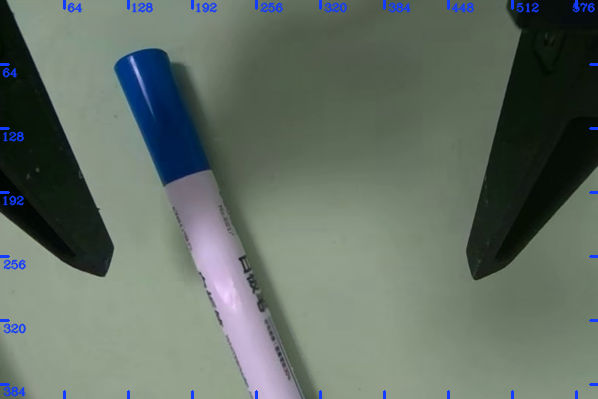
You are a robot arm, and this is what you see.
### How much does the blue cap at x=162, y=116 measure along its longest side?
0.04 metres

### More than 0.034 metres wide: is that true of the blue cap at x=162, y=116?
no

